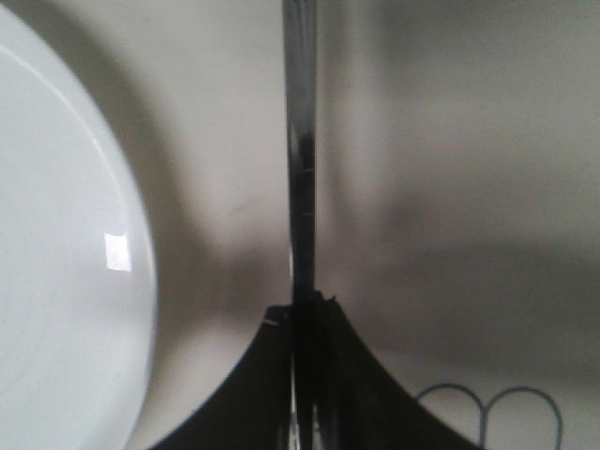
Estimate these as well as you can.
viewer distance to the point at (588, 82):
0.13 m
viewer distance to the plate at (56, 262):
0.15 m
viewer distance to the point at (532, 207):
0.13 m
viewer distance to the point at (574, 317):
0.14 m
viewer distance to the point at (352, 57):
0.13 m
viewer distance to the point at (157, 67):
0.14 m
